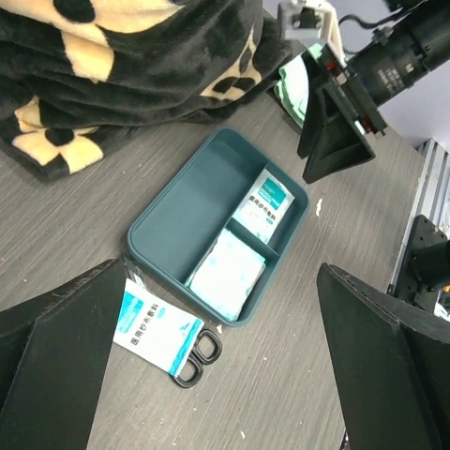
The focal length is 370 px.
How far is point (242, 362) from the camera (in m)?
0.393
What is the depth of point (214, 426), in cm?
35.7
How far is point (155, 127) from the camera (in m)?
0.452
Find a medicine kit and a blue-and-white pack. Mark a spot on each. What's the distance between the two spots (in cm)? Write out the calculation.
Medicine kit: pixel (213, 238), depth ≈ 43.0 cm
Blue-and-white pack: pixel (155, 330), depth ≈ 35.8 cm
Offset across the image ≈ 10.3 cm
Depth offset = 43.0 - 35.8 = 7.2 cm
Total distance = sqrt(offset across the image^2 + depth offset^2) = sqrt(10.3^2 + 7.2^2) = 12.6 cm
